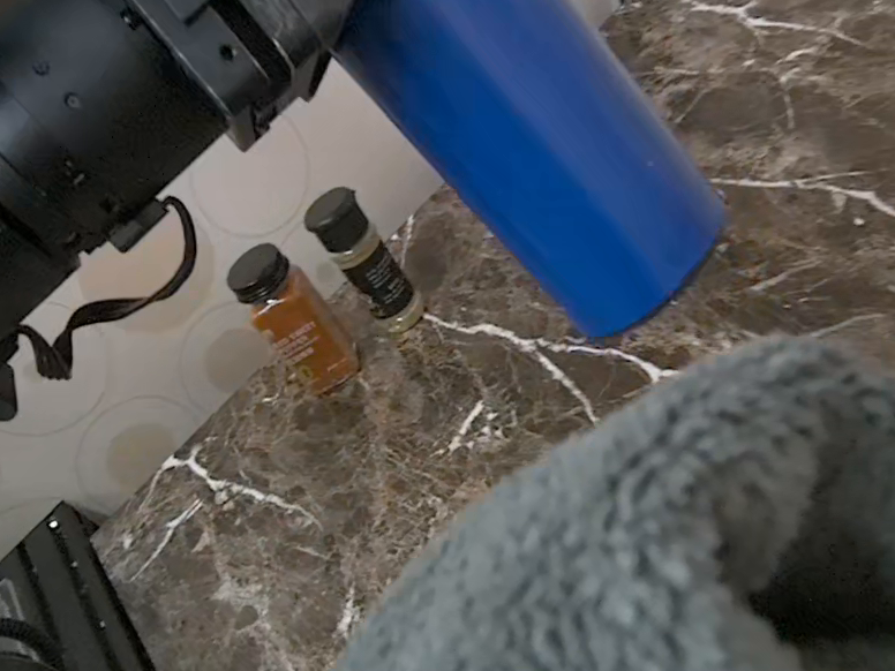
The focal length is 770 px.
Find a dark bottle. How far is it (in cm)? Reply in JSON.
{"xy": [339, 225], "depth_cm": 53.8}
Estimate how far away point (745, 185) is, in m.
0.540
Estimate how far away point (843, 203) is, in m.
0.492
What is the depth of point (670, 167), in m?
0.237
